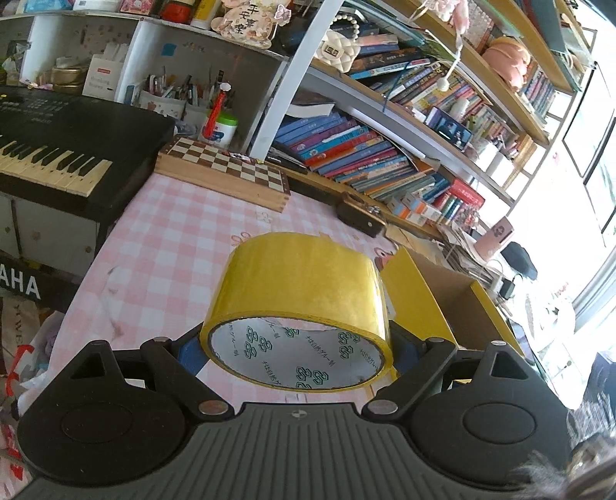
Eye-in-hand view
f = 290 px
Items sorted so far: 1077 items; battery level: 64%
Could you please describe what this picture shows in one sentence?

A black gripper holds a roll of yellow tape in a cluttered room with a Yamaha keyboard and shelves full of books.

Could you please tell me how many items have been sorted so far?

1077 items

Distance of pixel x=102, y=351 from the lens? No need to be exact.

0.08 metres

What's the distance from my viewpoint to the table near x=173, y=246? No need to be exact.

0.39 metres

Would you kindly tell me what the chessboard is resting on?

The chessboard is on the table covered with a pink and white checked cloth.

